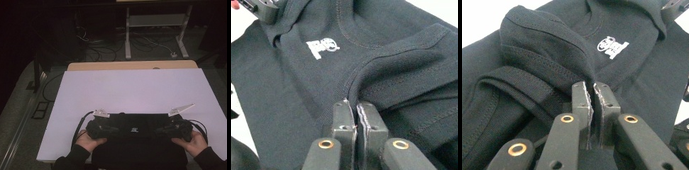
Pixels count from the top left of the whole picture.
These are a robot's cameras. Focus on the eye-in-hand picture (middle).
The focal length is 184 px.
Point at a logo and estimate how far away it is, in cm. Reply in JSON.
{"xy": [321, 46], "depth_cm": 17.4}
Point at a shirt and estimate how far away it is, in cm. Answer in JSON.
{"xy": [408, 50], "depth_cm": 10.9}
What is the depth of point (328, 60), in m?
0.166
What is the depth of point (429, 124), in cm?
9.5
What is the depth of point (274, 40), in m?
0.202
